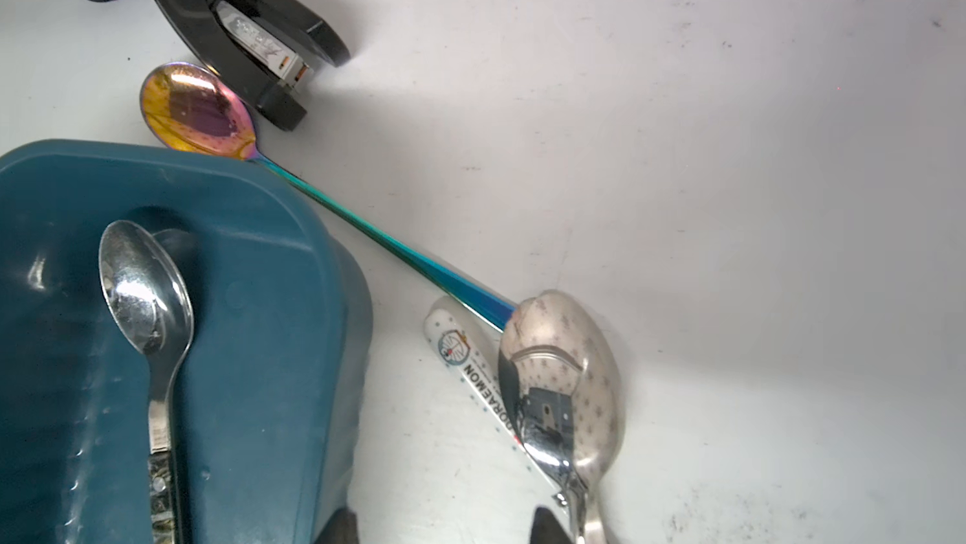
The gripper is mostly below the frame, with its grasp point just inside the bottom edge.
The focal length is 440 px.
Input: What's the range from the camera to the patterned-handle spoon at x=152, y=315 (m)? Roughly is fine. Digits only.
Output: 0.20
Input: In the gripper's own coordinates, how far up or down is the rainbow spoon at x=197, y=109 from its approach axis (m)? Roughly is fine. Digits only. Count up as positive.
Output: +0.07
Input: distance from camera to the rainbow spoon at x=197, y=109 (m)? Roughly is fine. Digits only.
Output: 0.20
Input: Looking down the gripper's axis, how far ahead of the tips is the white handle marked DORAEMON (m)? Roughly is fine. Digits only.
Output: 0.09
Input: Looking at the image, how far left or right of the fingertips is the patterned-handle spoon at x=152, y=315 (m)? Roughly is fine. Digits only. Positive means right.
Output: -0.13
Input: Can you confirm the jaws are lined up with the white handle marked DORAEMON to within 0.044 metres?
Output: Yes
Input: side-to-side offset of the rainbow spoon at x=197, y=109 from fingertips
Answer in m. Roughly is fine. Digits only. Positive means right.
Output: -0.11
